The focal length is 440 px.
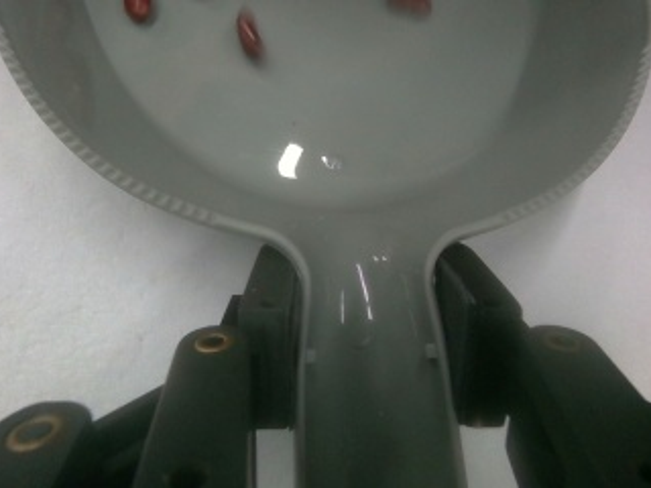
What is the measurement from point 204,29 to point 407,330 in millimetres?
106

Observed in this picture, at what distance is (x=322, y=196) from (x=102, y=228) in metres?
0.061

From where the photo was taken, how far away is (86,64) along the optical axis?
4.05 inches

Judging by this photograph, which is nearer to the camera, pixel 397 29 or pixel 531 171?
pixel 531 171

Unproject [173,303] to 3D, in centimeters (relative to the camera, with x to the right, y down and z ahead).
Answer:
(-4.0, 1.6, 11.7)

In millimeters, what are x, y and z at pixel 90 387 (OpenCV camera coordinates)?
(-58, 36, 108)

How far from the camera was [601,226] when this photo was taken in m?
0.139

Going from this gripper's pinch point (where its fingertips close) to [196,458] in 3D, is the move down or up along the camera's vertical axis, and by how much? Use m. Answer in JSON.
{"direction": "down", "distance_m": 0.017}

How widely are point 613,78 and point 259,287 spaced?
0.103 metres

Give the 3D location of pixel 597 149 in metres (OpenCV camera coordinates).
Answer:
(0.059, -0.021, 0.097)

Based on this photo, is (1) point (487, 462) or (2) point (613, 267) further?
(2) point (613, 267)

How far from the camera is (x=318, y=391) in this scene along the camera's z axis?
77 mm

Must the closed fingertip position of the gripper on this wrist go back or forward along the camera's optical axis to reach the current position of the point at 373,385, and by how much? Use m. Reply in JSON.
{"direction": "back", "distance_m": 0.037}

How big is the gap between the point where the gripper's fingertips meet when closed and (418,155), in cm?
4.1

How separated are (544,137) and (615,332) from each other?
62 mm

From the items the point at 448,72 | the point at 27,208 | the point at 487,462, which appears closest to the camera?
the point at 487,462

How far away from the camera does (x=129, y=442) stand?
2.39 inches

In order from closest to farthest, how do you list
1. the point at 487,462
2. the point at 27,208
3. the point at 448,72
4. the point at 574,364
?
the point at 574,364 → the point at 487,462 → the point at 27,208 → the point at 448,72

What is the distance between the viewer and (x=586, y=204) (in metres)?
0.141

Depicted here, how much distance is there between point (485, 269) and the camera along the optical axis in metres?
0.083

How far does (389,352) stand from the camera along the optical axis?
3.12 inches

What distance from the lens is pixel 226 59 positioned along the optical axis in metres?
0.127

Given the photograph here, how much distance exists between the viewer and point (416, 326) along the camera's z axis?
82mm

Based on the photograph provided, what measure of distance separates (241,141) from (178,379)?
0.242 feet

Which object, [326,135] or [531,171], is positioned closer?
[531,171]

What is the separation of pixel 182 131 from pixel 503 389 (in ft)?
0.313

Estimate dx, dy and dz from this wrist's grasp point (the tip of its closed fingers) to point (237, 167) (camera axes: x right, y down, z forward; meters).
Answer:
(-0.031, -0.027, 0.000)
